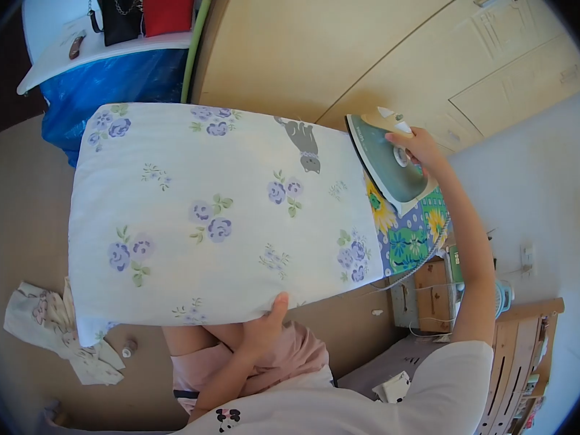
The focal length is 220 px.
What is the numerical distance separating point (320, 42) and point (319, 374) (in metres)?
0.71

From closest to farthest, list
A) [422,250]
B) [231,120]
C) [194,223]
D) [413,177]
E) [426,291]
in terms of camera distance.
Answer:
[194,223] < [231,120] < [413,177] < [422,250] < [426,291]

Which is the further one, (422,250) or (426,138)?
(422,250)

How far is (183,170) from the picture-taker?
0.860 ft

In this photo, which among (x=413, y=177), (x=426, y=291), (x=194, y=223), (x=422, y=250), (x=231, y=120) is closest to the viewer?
(x=194, y=223)

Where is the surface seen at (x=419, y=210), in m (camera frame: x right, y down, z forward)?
(0.328, -0.020, 0.494)

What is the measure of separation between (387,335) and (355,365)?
10.75 inches

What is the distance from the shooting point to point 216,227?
27.1 cm

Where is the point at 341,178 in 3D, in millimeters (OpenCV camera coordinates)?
(94, -71, 397)

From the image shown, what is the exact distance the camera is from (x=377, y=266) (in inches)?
15.28

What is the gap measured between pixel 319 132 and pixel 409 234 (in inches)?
11.80

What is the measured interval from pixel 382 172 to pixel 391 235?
0.13 metres

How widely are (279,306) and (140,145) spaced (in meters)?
0.29

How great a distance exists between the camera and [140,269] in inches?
8.27

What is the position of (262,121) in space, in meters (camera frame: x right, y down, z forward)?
(-0.045, -0.158, 0.339)

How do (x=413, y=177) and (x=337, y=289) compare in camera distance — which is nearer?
(x=337, y=289)

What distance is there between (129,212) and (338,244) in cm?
31.1

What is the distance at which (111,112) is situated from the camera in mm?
216

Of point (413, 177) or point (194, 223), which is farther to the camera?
point (413, 177)

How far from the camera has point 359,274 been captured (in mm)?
365

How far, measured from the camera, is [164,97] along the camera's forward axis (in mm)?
488

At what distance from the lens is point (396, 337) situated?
0.94 meters

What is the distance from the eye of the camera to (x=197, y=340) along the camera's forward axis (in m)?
0.35
